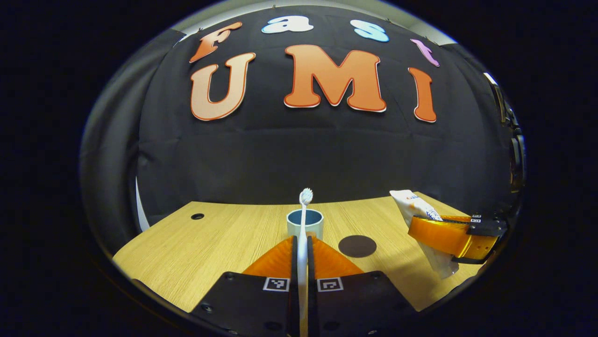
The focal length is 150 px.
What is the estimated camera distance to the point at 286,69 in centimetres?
41.3

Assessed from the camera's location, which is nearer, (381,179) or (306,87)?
(306,87)

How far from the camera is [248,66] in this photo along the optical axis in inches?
15.94

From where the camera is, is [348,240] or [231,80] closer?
[348,240]

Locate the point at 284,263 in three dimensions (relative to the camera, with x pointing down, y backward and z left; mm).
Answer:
(70, -83, 10)

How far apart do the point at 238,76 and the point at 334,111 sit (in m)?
0.39

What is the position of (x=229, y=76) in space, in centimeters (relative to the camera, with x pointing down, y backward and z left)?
(-41.4, -41.7, 27.1)

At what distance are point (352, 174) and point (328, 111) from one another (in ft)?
0.92

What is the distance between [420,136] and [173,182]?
117.6cm

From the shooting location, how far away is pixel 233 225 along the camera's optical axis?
0.38m

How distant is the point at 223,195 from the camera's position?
565 mm

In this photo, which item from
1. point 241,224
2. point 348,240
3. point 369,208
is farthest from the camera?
point 369,208

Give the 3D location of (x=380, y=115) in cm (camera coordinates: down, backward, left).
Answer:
(-23.8, -46.6, -30.8)

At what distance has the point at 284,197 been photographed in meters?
0.57

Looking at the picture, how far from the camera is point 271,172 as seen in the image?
1.758 ft

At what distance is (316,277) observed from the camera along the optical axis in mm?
66

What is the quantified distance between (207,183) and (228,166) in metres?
0.14

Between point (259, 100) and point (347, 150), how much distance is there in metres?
0.37

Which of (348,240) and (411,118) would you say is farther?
(411,118)

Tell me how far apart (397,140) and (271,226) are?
58.8 cm

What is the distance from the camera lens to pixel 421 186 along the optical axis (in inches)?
22.50

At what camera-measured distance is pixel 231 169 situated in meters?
0.53

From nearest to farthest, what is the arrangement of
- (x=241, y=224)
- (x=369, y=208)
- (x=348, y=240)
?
(x=348, y=240), (x=241, y=224), (x=369, y=208)
